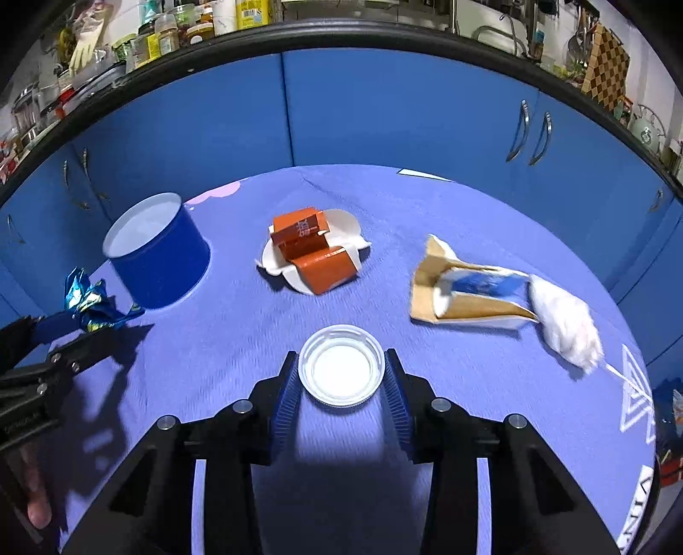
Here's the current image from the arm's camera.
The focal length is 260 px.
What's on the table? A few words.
Cup, lid, crumpled wrappers, torn carton, white wad
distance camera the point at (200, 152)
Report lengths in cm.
28.9
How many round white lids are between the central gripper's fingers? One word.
One
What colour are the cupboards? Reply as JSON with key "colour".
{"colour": "blue"}
